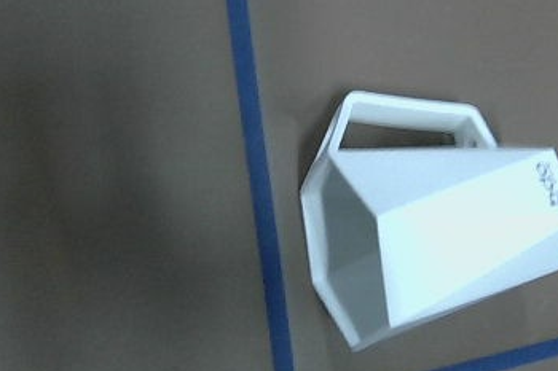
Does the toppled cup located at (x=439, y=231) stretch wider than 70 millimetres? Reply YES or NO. YES
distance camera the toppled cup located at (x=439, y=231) 296 millimetres
